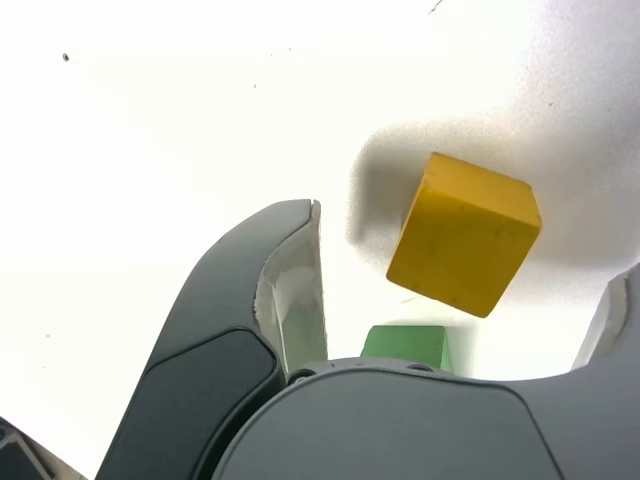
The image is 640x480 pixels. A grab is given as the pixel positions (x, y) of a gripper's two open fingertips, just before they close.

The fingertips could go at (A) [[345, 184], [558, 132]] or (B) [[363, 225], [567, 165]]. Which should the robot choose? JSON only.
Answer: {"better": "B", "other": "slips"}

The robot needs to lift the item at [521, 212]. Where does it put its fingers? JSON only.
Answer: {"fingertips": [[386, 194], [537, 248]]}

